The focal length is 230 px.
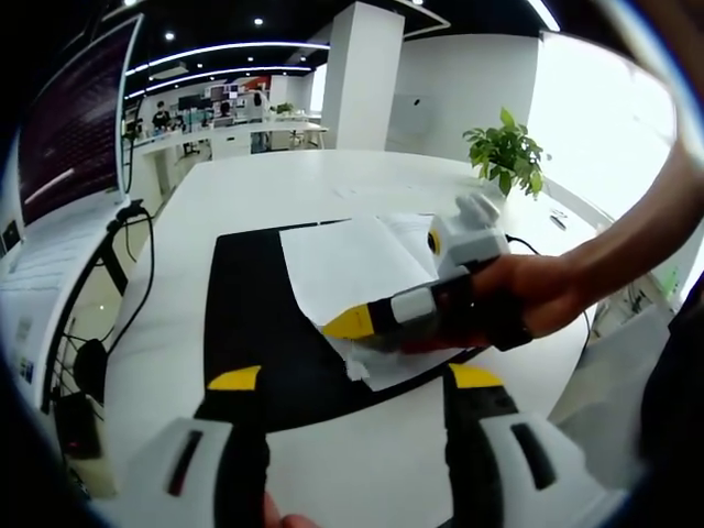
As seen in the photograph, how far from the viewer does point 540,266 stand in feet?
0.467

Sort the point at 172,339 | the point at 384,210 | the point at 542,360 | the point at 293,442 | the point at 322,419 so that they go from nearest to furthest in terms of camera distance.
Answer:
the point at 293,442, the point at 322,419, the point at 172,339, the point at 542,360, the point at 384,210

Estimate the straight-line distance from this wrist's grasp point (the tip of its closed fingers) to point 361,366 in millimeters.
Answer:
99

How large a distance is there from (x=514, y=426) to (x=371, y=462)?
0.143 meters

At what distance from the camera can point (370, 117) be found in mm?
2549

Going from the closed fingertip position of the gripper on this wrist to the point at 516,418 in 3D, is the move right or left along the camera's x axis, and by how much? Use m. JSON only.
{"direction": "right", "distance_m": 0.052}

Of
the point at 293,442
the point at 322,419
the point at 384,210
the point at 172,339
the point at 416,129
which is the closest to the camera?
the point at 293,442

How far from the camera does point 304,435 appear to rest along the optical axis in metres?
0.149

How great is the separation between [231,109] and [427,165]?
13.152 feet

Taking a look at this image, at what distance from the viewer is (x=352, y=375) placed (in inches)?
7.81

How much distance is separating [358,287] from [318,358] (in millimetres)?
110

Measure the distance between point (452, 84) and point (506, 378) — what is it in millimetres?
3364

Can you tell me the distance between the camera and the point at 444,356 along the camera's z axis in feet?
0.723

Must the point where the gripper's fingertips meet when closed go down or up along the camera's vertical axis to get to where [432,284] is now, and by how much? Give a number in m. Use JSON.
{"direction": "up", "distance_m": 0.042}

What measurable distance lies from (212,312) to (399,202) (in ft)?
1.537

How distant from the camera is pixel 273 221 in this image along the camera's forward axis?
1.341 ft

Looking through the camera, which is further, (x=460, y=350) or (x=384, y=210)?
(x=384, y=210)

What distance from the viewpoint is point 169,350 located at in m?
0.179

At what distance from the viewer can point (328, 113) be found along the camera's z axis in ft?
8.447

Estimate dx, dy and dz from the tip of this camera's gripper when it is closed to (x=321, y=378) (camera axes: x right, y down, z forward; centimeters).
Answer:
(-3.4, 4.7, 7.8)

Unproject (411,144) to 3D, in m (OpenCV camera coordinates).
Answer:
(0.864, -1.808, 3.098)

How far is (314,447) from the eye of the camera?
14.2 cm

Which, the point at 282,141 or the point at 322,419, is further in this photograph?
the point at 282,141

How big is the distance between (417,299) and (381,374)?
0.084 meters

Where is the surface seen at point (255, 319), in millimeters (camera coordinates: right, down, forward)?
(-110, 61, 236)

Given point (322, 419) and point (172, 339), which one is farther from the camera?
point (172, 339)

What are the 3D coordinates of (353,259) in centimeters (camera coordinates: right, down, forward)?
(-0.2, -0.8, 33.8)
